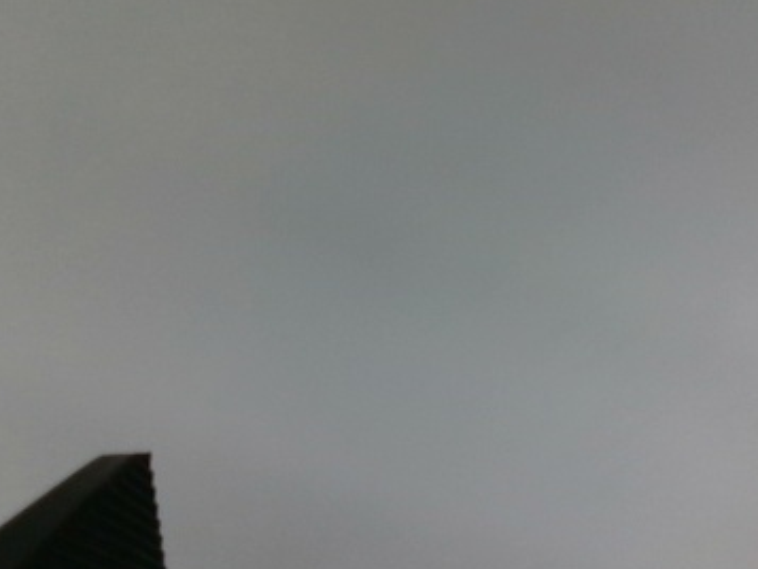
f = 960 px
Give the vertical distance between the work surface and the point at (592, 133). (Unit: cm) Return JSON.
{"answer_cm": 0.0}

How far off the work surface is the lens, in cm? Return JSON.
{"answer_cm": 34.6}

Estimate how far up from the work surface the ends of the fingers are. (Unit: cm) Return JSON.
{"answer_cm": 22.5}

